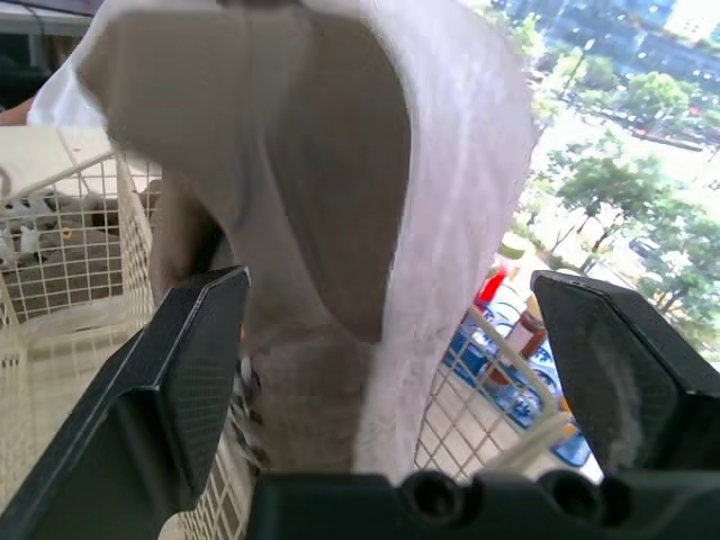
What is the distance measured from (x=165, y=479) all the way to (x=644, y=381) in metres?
0.075

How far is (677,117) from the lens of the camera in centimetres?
75.6

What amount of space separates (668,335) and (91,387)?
0.289 ft

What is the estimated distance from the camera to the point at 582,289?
84 millimetres

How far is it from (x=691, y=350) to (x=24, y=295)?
38.8cm

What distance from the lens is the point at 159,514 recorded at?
0.224 ft

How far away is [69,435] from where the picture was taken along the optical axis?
5.6 centimetres

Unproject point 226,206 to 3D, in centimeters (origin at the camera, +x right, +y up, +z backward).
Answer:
(-3.3, 1.6, -11.0)

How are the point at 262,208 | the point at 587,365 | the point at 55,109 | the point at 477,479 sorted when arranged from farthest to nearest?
the point at 55,109 → the point at 262,208 → the point at 587,365 → the point at 477,479

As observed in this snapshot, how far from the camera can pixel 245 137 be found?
0.342 feet

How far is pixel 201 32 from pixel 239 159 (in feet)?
0.094

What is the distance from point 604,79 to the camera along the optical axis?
2.575 ft

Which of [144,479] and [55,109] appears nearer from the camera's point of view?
[144,479]

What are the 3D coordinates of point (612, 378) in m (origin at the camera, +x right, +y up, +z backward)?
(0.043, -0.018, -0.073)

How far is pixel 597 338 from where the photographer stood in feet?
0.253

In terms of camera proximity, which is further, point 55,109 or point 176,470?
point 55,109

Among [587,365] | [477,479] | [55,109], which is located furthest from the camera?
[55,109]

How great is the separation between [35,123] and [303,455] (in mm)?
937

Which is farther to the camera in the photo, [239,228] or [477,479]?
[239,228]

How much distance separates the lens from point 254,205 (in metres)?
0.110

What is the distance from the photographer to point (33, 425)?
29.7cm

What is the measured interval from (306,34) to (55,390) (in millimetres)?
338

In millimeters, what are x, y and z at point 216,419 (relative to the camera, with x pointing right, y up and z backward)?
(-26, -27, -79)
